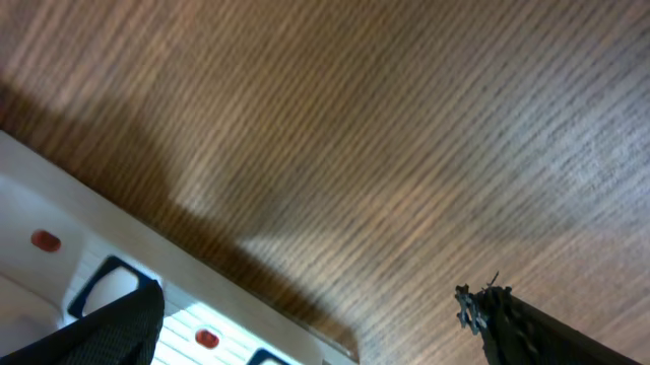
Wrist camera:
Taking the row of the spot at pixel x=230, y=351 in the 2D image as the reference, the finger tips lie above it.
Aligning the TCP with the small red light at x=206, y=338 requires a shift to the left.
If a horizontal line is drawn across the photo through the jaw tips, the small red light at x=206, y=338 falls below it.
